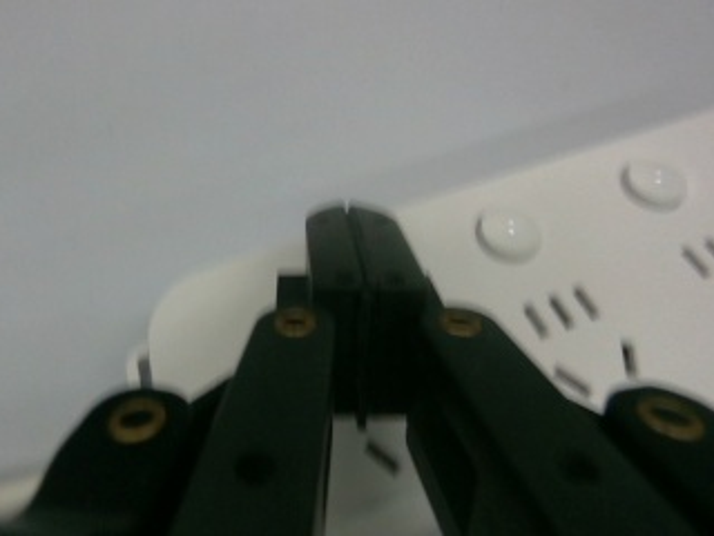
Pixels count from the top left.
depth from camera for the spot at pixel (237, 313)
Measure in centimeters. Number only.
10.7
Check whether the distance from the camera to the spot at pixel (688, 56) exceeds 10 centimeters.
Yep
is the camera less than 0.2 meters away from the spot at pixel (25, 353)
Yep
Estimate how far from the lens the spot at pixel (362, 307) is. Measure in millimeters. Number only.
82
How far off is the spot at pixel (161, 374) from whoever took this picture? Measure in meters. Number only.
0.099
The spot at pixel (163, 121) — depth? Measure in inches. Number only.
7.2
